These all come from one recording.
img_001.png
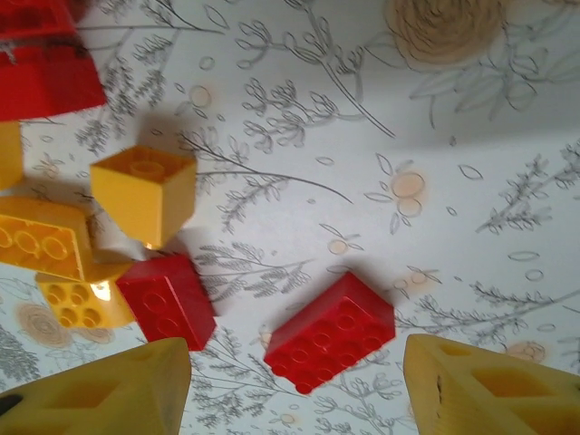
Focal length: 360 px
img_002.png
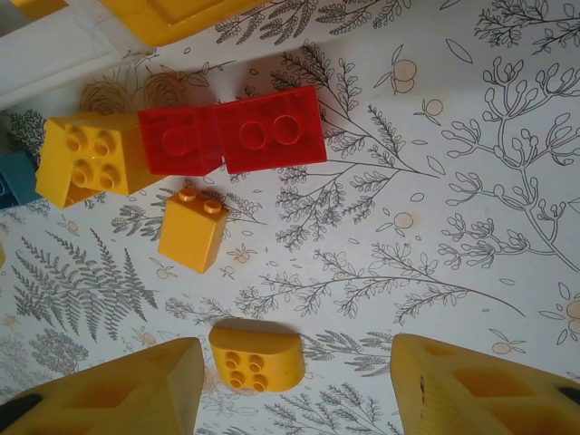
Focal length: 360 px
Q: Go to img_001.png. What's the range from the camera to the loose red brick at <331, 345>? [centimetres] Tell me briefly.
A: Around 16.4 centimetres.
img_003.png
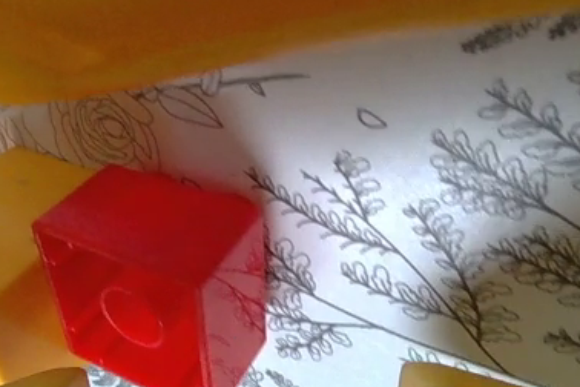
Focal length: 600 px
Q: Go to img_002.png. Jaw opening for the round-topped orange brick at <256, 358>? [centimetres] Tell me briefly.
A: roughly 3.5 centimetres
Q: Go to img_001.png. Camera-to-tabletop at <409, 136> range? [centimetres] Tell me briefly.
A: Its depth is about 13.8 centimetres.
